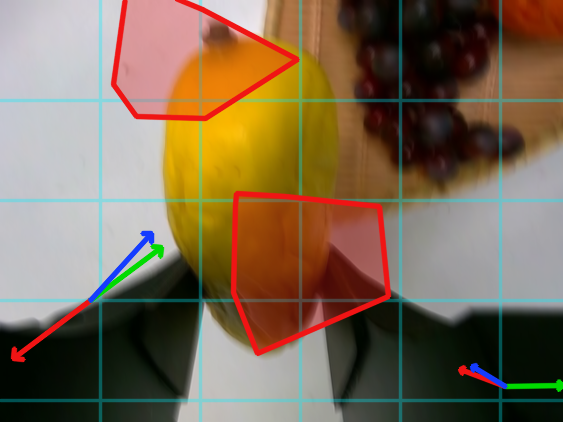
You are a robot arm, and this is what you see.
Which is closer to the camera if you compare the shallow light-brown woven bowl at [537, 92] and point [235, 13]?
shallow light-brown woven bowl at [537, 92]
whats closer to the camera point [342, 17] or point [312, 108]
point [312, 108]
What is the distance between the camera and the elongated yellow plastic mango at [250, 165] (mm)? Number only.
80
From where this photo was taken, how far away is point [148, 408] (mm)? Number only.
81
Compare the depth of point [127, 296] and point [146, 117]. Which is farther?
point [146, 117]
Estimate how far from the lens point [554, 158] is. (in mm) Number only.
255
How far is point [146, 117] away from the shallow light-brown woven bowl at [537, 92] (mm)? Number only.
275
